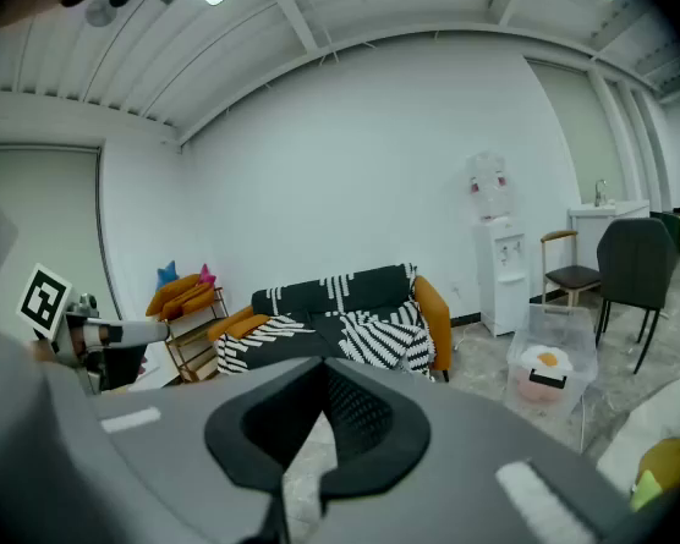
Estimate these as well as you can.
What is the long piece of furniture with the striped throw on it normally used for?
Sitting or lounging on
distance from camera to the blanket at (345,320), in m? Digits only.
1.20
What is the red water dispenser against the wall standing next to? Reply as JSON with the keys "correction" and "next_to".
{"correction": "The water dispenser is white, not red.", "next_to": "a chair with a wooden frame and a dark seat"}
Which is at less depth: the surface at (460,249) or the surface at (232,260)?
surface at (460,249)
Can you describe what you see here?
Past a dark gripper in the foreground is a white-walled room with a sofa under a black and white patterned throw, a water dispenser, some chairs and a clear plastic box on the floor.
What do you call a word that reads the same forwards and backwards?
A palindrome
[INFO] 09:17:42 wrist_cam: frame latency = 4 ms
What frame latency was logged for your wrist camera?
4 ms
